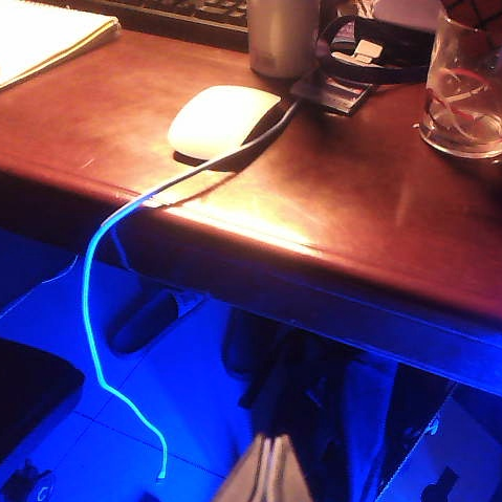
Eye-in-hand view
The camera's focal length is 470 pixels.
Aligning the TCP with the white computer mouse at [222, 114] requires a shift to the left.
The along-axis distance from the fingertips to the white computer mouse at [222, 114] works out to 30 centimetres.
